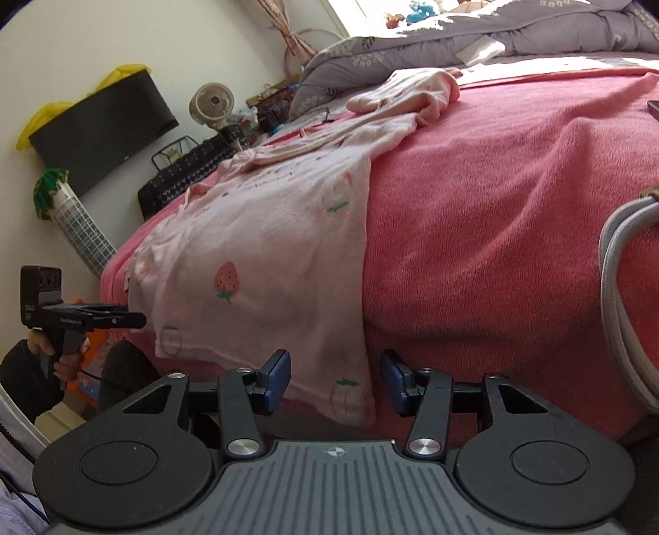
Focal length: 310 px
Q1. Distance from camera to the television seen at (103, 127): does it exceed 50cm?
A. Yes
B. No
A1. A

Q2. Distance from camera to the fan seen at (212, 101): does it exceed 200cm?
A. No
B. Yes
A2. A

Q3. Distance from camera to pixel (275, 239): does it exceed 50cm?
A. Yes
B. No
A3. B

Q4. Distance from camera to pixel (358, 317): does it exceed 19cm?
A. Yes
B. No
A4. B

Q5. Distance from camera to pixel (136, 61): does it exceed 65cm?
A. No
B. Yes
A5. B

